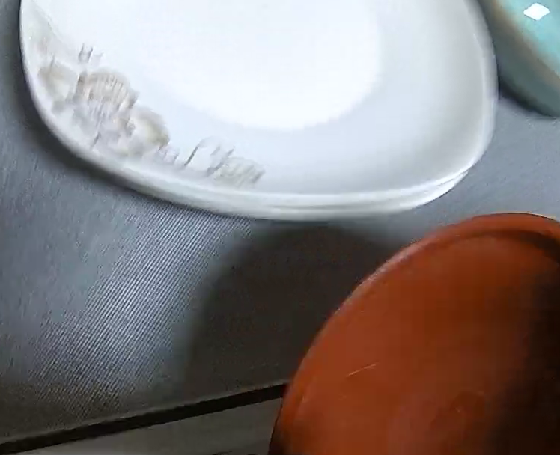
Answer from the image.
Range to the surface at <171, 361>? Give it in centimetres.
18.8 centimetres
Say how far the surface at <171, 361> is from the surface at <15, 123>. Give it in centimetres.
11.4 centimetres
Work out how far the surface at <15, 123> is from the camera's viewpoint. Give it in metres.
0.205 metres
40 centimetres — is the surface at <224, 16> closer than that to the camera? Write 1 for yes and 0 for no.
1
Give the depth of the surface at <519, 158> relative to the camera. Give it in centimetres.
27.5 centimetres
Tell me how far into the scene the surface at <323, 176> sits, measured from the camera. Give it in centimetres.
21.9 centimetres
